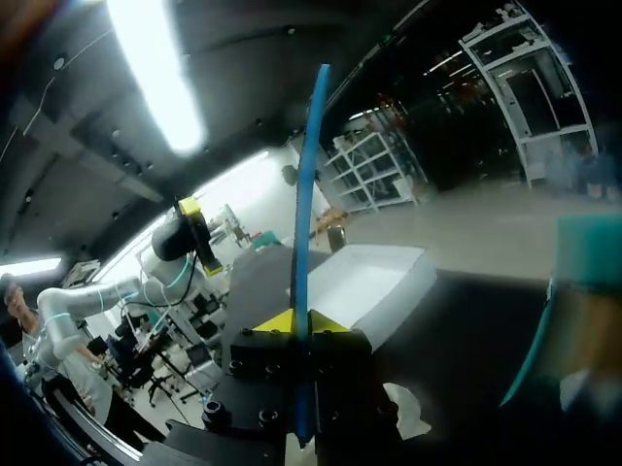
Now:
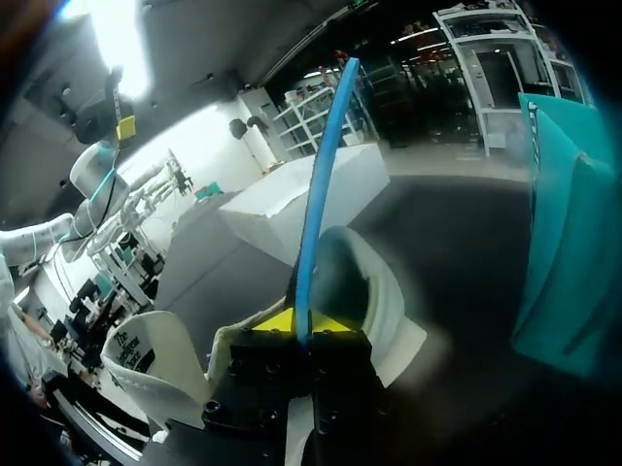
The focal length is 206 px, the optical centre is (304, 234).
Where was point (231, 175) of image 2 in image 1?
[286, 222]
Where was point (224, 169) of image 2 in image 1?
[279, 216]
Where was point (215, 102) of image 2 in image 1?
[266, 148]
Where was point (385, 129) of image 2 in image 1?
[432, 172]
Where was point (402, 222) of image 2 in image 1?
[440, 330]
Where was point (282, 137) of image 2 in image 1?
[334, 182]
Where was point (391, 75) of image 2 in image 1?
[429, 109]
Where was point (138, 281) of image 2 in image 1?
[189, 316]
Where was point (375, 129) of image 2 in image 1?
[423, 172]
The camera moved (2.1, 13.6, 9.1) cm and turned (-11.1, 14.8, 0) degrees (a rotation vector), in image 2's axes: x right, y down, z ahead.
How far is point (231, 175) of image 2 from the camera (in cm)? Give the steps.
In image 1: (286, 222)
Lens distortion: small
With the camera's turn undone = (286, 222) rotated by (11.1, -14.8, 0) degrees = (228, 179)
Shift in y = 179 - 175 = 4 px, too small to triangulate
Depth ≈ 429.9 cm
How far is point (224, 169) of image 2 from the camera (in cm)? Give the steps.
In image 1: (279, 216)
Lens distortion: too large to triangulate
Depth ≈ 419.0 cm
